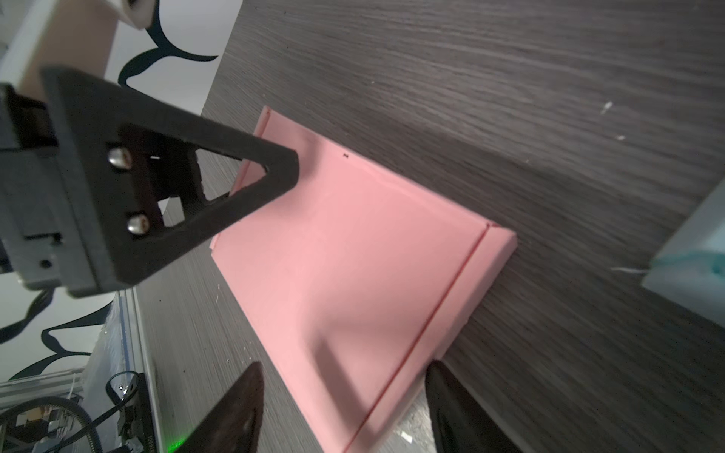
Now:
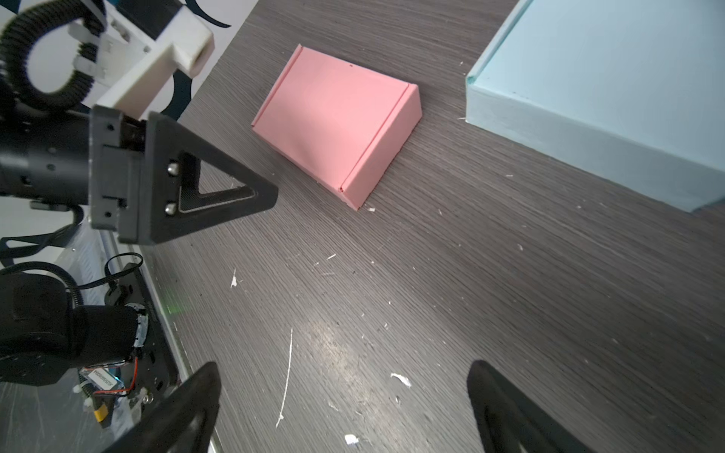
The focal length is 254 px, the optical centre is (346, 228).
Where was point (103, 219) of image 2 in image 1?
moved
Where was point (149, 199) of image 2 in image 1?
moved
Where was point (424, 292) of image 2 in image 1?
out of view
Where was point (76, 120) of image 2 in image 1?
moved
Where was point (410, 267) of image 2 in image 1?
out of view
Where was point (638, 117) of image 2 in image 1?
out of view
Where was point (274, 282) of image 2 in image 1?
out of view
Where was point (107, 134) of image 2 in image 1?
moved
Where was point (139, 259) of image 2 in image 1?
[145, 368]
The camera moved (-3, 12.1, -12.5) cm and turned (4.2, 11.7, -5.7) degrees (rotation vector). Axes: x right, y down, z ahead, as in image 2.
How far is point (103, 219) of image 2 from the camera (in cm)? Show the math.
Match in image 1: it moved, so can't triangulate
Depth by eye ≈ 14.1 cm
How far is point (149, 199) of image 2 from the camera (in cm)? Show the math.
Match in image 1: it moved, so can't triangulate
Depth by eye ≈ 13.6 cm
